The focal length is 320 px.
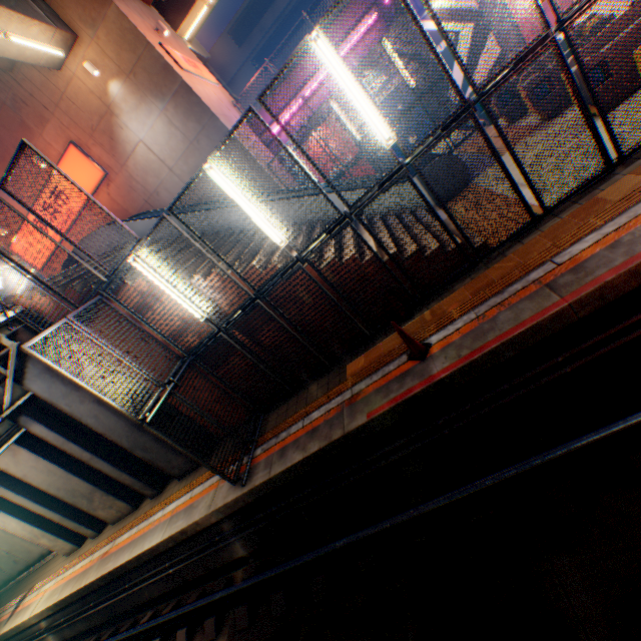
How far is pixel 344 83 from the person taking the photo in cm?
500

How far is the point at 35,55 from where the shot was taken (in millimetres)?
10930

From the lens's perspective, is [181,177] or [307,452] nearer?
[307,452]

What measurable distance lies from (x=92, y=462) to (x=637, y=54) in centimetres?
1529

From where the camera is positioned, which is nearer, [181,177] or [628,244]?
[628,244]

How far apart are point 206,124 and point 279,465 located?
43.1 ft

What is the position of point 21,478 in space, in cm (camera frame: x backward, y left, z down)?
(-1015, 947, 499)

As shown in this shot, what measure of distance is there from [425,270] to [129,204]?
14092mm

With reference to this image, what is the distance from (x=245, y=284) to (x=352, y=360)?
2.95m

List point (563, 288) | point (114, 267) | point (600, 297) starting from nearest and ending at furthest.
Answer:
point (600, 297) < point (563, 288) < point (114, 267)

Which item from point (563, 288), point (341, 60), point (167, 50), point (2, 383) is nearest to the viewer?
point (563, 288)

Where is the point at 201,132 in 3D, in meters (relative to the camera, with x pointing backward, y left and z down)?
(-13.06, 4.84, -7.65)

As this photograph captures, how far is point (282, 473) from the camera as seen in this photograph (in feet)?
21.2

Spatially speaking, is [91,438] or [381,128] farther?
[91,438]

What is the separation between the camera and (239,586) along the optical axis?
6.27 metres

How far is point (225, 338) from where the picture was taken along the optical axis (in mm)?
7473

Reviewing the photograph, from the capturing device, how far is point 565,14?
455 cm

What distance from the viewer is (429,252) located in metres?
6.57

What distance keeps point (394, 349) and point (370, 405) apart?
4.26 ft

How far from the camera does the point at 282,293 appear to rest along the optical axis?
23.6 ft

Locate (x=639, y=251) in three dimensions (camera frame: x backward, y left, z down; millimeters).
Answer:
(-4148, -4129, -888)

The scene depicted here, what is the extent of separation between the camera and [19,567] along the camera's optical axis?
49.4 feet

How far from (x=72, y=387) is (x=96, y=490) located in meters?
4.44
